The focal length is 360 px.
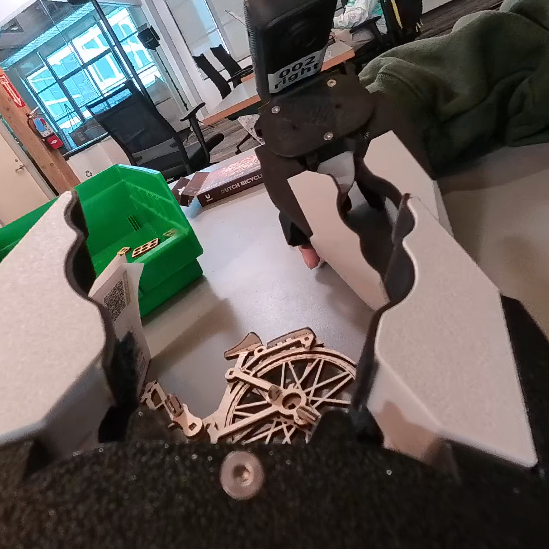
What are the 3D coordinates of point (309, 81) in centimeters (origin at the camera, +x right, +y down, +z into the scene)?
(2.2, -13.1, 23.1)

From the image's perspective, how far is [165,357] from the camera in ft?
0.868

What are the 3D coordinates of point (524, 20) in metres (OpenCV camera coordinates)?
(0.178, -0.185, 0.257)

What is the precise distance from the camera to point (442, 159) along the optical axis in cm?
30.7

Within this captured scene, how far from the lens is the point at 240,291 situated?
0.293m

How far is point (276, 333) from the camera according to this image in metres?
0.239

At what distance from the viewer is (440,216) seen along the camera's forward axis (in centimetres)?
20.4

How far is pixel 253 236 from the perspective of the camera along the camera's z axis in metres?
0.364

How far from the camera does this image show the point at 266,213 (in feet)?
1.305

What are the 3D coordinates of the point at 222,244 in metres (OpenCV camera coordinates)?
(-0.058, -0.035, 0.379)

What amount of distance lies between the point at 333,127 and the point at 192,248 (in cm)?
15.3

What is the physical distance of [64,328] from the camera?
7.3cm

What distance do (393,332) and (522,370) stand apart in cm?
2.3

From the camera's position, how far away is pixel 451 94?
0.917ft
